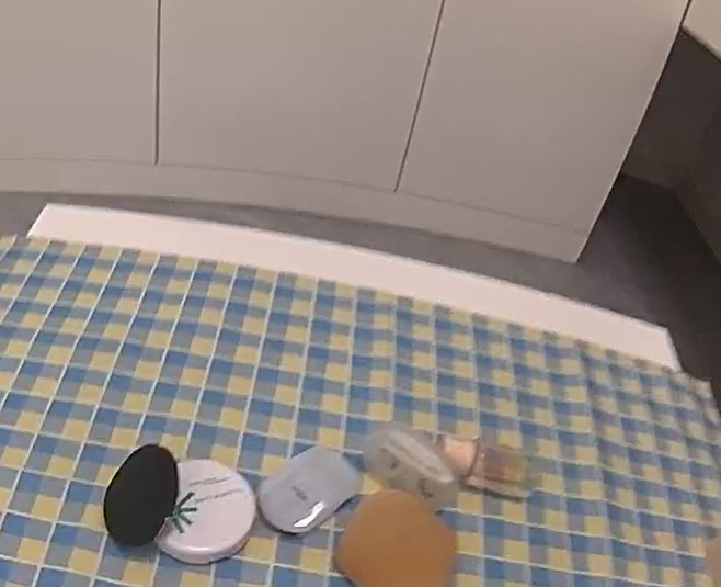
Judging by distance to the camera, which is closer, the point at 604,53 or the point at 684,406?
the point at 684,406

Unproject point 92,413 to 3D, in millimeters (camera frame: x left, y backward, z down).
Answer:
(157, -372, 67)

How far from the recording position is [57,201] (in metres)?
1.325

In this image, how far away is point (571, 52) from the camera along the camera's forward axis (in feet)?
4.137

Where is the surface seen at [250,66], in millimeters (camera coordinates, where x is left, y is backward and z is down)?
(189, -1240, -440)

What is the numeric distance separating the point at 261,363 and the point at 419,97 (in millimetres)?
1007

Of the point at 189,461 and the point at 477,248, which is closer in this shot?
the point at 189,461

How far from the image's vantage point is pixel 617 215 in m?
1.828

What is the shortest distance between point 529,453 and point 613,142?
45.78 inches

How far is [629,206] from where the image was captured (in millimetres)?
1891

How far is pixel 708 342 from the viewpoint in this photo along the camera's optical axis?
4.928ft

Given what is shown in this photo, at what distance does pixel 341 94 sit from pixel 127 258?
90.5 centimetres

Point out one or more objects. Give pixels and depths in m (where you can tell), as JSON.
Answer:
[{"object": "black oval puff", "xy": [139, 494], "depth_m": 0.307}, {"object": "pale blue case", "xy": [311, 487], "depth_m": 0.355}, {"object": "round white compact", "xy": [203, 510], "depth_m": 0.323}, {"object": "small pink-capped vial", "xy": [490, 464], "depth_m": 0.401}, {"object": "tan sponge", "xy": [398, 551], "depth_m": 0.331}, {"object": "clear case", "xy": [403, 459]}]

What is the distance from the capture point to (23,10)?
1085mm

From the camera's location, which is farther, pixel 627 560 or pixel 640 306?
pixel 640 306

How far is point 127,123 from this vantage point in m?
1.278

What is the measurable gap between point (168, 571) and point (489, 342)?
0.941 feet

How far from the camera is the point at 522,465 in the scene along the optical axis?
0.409 meters
